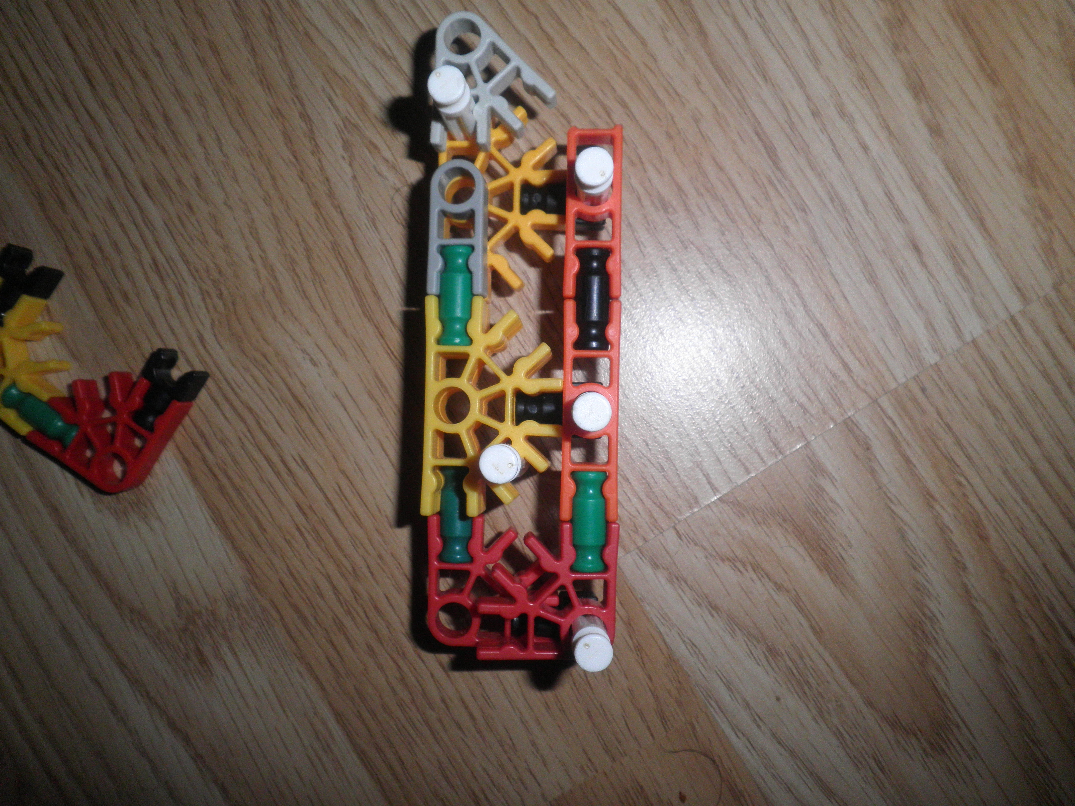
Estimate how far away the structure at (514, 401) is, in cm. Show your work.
Edges: (489, 25), (480, 659)
Physical size: about 11.3 cm
Apparent size = sqrt((489 - 480)^2 + (659 - 25)^2) = 634 px
Focal length: about 810 px
Distance from the camera = focal length * physical size / apparent size = 810 * 11.3 / 634 = 14.4 cm
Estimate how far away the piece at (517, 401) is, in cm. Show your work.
Edges: (489, 24), (480, 658)
Physical size: about 11.3 cm
Apparent size = sqrt((489 - 480)^2 + (658 - 24)^2) = 634 px
Distance from the camera = focal length * physical size / apparent size = 810 * 11.3 / 634 = 14.4 cm
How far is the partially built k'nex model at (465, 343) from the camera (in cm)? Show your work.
Edges: (481, 20), (481, 658)
Physical size: about 11.4 cm
Apparent size = 658 - 20 = 638 px
Distance from the camera = focal length * physical size / apparent size = 810 * 11.4 / 638 = 14.5 cm
